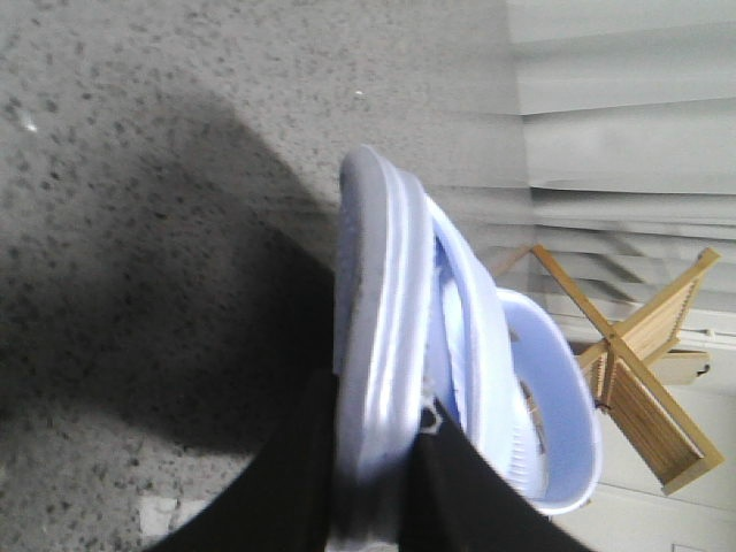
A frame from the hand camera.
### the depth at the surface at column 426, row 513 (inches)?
Its depth is about 3.0 inches.

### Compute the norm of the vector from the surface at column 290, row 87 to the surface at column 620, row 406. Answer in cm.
Around 103.3 centimetres.

